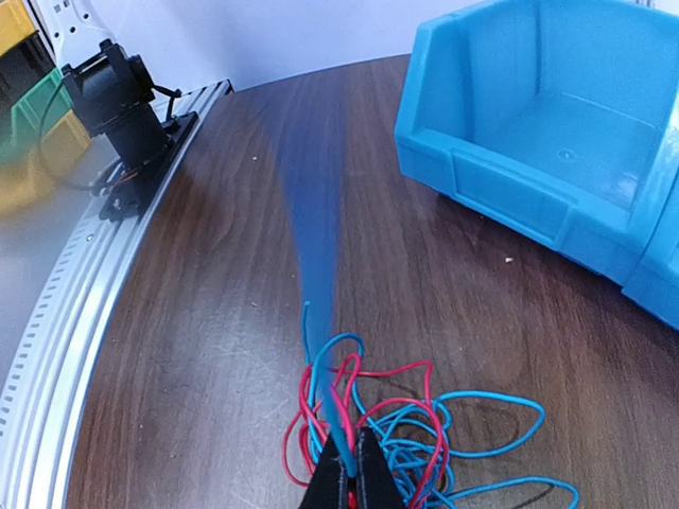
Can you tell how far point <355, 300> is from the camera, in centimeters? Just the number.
20.5

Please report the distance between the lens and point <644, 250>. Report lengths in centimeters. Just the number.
12.0

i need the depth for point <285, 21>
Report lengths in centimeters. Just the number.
44.9

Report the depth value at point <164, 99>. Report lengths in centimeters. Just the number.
51.4

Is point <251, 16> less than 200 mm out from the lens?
Nope.

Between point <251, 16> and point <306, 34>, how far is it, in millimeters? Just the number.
87

